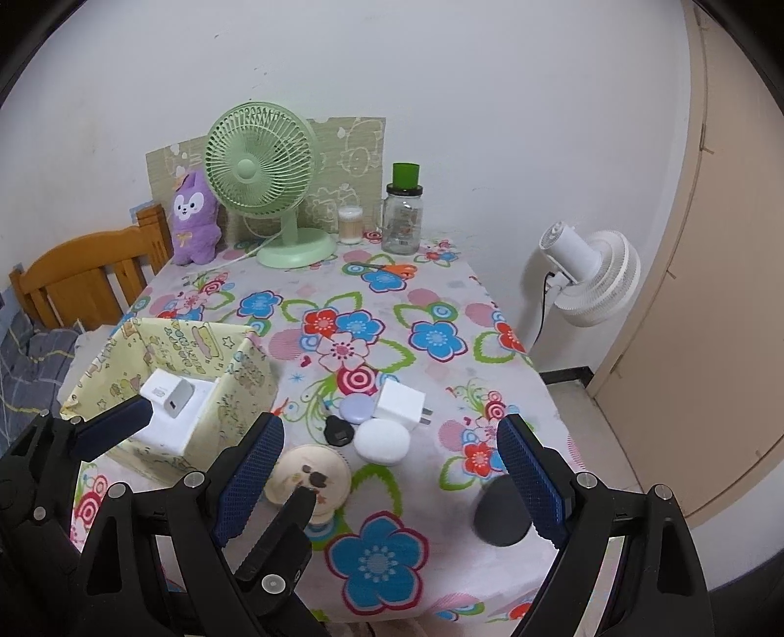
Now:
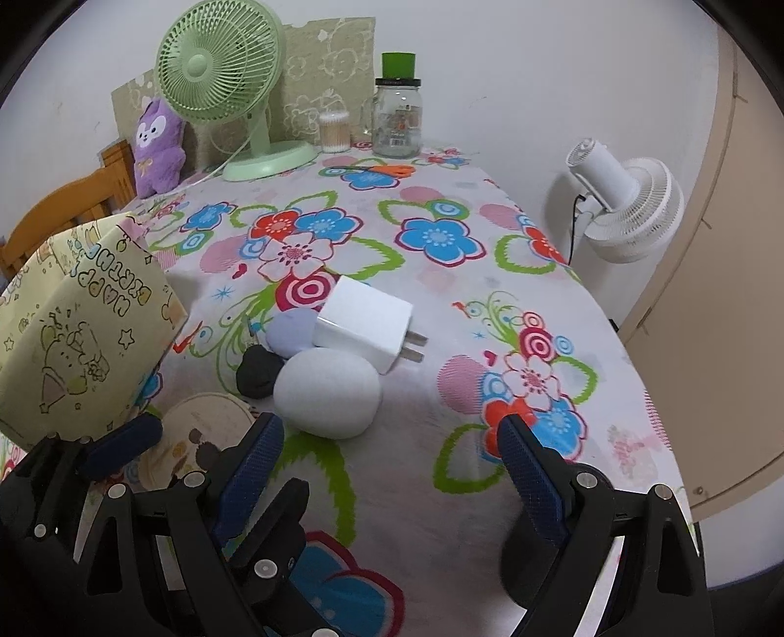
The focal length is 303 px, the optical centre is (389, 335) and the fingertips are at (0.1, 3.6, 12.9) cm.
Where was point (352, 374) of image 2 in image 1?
[396, 432]
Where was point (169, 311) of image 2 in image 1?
[271, 389]
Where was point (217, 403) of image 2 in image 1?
[317, 450]
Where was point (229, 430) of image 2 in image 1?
[328, 465]
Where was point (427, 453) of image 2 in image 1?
[435, 471]
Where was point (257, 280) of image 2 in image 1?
[320, 369]
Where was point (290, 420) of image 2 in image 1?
[364, 457]
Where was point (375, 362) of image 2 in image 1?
[406, 426]
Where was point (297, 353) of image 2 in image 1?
[363, 421]
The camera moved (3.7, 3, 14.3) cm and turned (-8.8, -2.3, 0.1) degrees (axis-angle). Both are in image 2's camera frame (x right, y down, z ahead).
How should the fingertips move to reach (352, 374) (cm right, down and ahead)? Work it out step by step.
In image 1: (396, 432)
Lens distortion: small
Corrected for the turn = (396, 432) rotated by (8.8, 2.3, -0.1) degrees = (408, 383)
Disparity in x = 408 - 352 = 56 px
Pixels from centre = 408 - 389 = 19 px
Depth = (focal length * move right - pixels from centre * move ahead) / disparity = (303 * 3.7 - 19 * 14.3) / 56 = (1121.1 - 271.7) / 56 = 849.4 / 56 = 15.2 cm
Right of the camera = (x - centre x) * depth / focal length = (352 - 389) * 15.2 / 303 = -1.9 cm
Down from the camera = (y - centre y) * depth / focal length = (374 - 335) * 15.2 / 303 = 2.0 cm
Offset = (right, down, depth) - fingertips = (-1.9, 2.0, 15.2) - (0.1, 3.6, 12.9) = (-2.0, -1.6, 2.3) cm
Would closing now pinch that exact spot? no
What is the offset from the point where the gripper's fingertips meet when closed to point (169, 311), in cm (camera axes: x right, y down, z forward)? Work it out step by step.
In image 1: (271, 389)
Lens distortion: too large to triangulate
Depth by eye ~ 17.1 cm
Right of the camera ~ -15.4 cm
Down from the camera ~ -1.7 cm
Offset = (right, down, depth) - fingertips = (-15.4, -1.7, 17.1) - (0.1, 3.6, 12.9) = (-15.5, -5.3, 4.2) cm
Would closing now pinch that exact spot? no
